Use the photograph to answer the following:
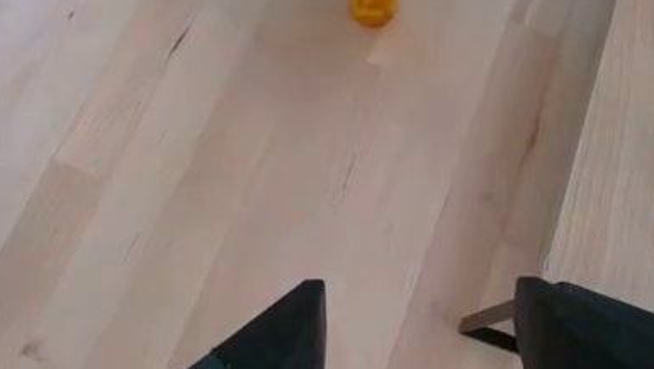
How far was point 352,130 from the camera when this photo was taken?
0.424m

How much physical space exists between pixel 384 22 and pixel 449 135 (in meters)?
0.108

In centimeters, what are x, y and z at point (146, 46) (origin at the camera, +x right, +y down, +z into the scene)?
(-14.0, -10.8, 44.9)

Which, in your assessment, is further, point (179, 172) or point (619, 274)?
point (179, 172)

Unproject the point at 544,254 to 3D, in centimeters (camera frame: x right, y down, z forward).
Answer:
(10.1, 3.2, 24.6)

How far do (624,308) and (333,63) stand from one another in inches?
11.75

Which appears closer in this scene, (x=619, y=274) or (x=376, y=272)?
(x=619, y=274)

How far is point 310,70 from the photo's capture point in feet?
1.447

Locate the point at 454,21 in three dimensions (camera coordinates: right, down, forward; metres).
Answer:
(0.106, -0.135, 0.455)

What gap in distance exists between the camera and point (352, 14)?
45.5 cm

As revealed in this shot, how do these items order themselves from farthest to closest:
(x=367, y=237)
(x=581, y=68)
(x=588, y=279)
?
1. (x=581, y=68)
2. (x=367, y=237)
3. (x=588, y=279)

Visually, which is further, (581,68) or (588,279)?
(581,68)

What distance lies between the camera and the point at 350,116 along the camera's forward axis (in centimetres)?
42.8

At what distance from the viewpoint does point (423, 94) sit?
433 mm

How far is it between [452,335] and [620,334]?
0.313 m

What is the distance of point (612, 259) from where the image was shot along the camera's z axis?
241 millimetres

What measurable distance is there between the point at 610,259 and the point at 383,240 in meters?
0.178

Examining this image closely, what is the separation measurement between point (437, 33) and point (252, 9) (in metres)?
0.152

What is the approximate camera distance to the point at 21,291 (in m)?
0.388

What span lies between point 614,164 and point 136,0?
0.383 m

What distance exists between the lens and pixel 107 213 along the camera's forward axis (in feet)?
1.329

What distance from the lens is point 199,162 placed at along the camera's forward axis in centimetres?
41.7

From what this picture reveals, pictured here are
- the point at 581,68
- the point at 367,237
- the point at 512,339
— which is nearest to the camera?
the point at 512,339
